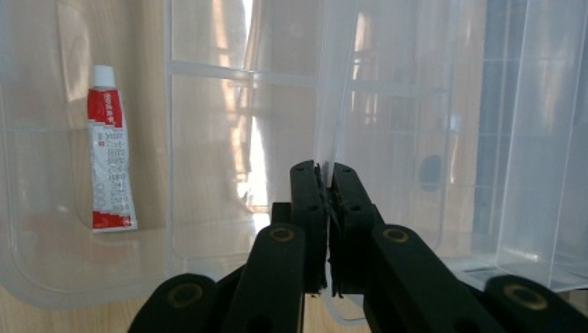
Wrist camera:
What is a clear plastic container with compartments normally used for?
It is normally used for storing and sorting small items.
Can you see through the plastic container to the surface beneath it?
Yes, the plastic is clear enough to show the surface beneath it.
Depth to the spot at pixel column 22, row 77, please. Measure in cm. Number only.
21.8
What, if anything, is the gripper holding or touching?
The gripper's jaws appear to be closed on the edge of a clear plastic piece, such as the container's wall or divider.
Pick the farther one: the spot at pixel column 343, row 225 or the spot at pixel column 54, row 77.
spot at pixel column 54, row 77
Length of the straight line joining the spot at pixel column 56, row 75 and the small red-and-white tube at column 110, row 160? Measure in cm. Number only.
8.0
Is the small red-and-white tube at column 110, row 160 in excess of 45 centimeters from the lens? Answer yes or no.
No.
